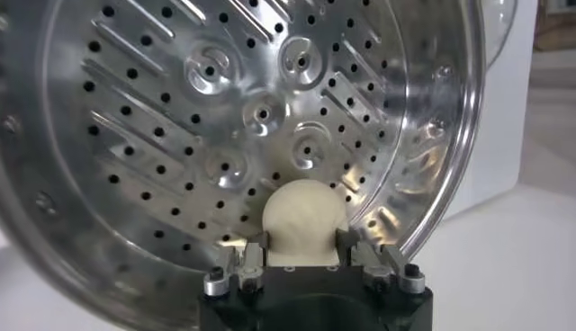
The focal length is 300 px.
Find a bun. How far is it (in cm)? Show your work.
Pixel: (304, 220)
Opposite edges: (262, 222), (346, 222)
Span in pixels = 346 − 262 = 84 px
True span ≈ 6.8 cm
Distance from the camera = focal length × true span / span in pixels = 300 × 6.8 / 84 = 24.3 cm
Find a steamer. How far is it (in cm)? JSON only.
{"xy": [161, 135], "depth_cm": 21.2}
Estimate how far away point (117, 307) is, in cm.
16.4
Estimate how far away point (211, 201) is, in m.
0.238
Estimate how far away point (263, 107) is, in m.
0.232
